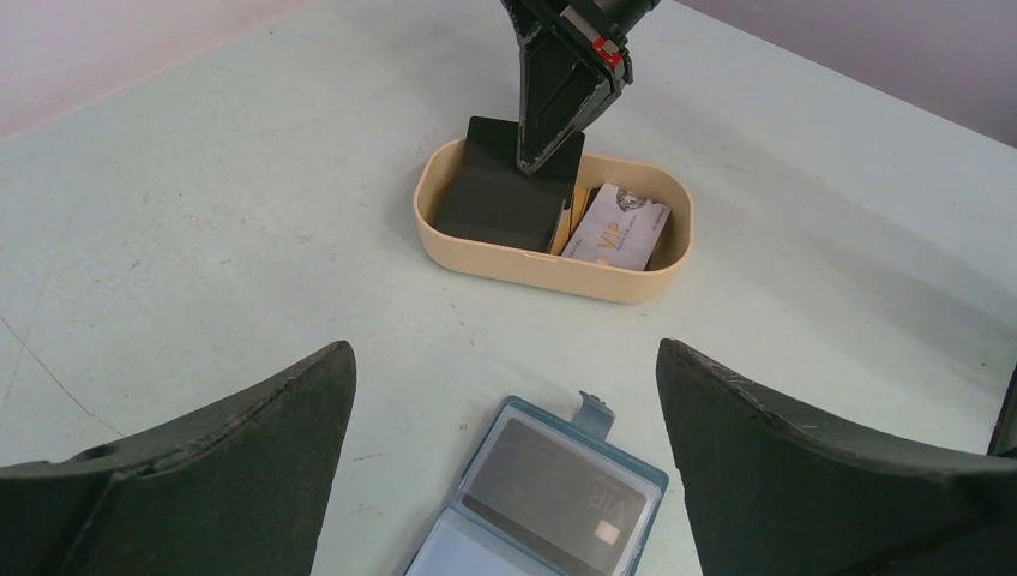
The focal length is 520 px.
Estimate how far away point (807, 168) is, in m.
0.44
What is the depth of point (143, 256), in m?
0.37
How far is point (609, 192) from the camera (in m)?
0.39
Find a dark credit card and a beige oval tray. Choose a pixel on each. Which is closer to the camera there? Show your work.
Dark credit card: at (541, 492), depth ≈ 27.5 cm
Beige oval tray: at (477, 258), depth ≈ 34.0 cm
Compare the depths: 27.5 < 34.0
Closer to the camera: dark credit card
